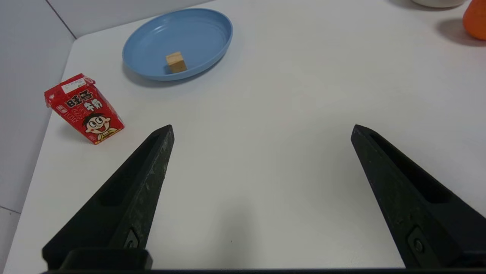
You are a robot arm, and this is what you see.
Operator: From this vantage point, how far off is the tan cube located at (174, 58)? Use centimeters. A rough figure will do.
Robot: 39 centimeters
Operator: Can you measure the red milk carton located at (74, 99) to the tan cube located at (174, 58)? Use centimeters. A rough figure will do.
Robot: 16 centimeters
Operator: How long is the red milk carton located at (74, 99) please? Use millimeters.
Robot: 91 millimeters
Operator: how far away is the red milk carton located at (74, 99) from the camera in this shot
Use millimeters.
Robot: 293 millimeters
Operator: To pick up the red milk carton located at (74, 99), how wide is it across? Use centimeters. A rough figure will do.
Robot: 5 centimeters
